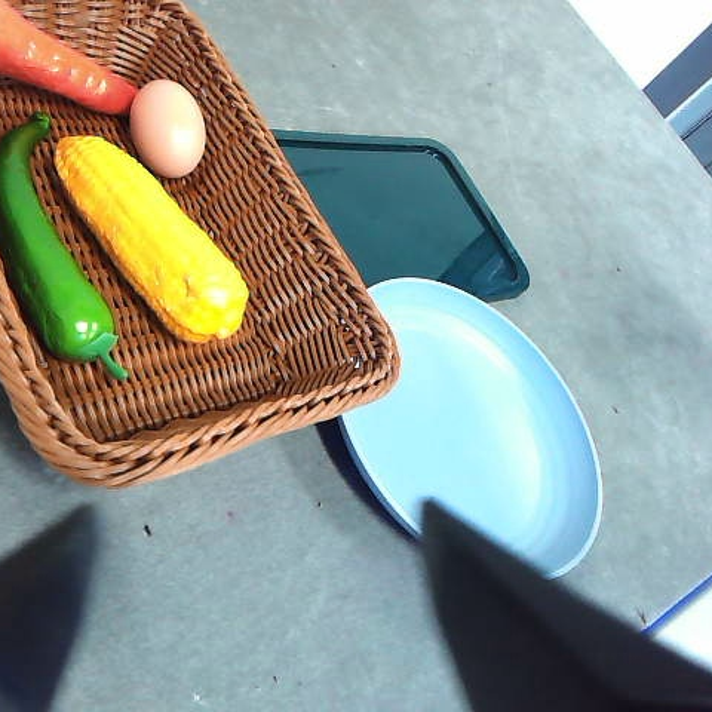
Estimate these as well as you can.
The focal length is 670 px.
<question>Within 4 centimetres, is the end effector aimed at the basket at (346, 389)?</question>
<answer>No</answer>
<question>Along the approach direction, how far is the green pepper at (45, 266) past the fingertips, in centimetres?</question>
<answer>19.4 centimetres</answer>
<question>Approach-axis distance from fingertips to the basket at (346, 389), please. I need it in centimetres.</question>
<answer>19.0 centimetres</answer>
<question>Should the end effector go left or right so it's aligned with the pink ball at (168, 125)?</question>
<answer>Left</answer>
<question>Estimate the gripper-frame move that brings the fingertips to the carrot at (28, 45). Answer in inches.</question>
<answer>Left by 4.8 inches / up by 3.9 inches / forward by 11.0 inches</answer>
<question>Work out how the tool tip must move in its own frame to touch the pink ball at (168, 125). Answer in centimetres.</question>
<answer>Left by 5.3 centimetres / up by 6.0 centimetres / forward by 30.1 centimetres</answer>
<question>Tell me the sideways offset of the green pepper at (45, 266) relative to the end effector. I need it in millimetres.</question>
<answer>Left by 98 millimetres</answer>
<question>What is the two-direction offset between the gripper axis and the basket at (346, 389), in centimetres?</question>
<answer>Right by 4.0 centimetres / down by 5.6 centimetres</answer>
